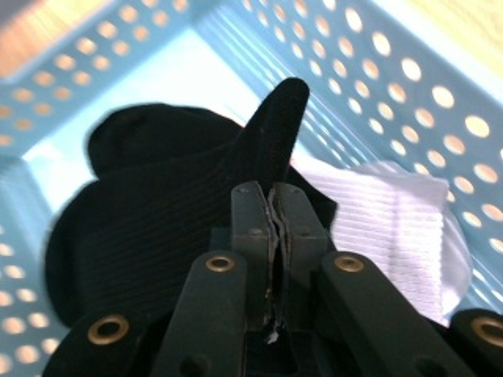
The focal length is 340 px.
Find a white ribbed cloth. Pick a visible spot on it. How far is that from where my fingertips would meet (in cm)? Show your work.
Where the fingertips would meet: pixel (262, 208), depth ~ 11.2 cm
White ribbed cloth: pixel (395, 228), depth ~ 14.8 cm
Ahead = object depth - fingertip depth = 14.8 - 11.2 = 3.6 cm
Right of the fingertips ~ 6.1 cm
Down from the fingertips ~ 1.1 cm
Straight-line distance = sqrt(ahead**2 + right**2 + down**2) = sqrt(3.6**2 + 6.1**2 + 1.1**2) = 7.2 cm
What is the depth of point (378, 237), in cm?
15.0
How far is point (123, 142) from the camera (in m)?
0.19
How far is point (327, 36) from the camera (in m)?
0.15
